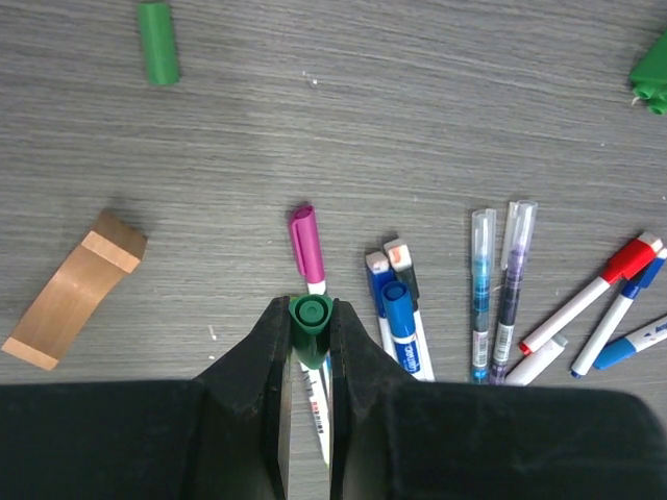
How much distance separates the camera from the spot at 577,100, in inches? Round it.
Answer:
10 in
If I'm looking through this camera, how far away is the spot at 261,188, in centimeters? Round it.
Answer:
22 cm
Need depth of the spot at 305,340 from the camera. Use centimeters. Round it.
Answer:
12 cm
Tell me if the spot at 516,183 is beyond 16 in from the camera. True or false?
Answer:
false
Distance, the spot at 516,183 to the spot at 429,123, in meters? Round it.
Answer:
0.07 m
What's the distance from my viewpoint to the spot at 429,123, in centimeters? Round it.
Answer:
23 cm
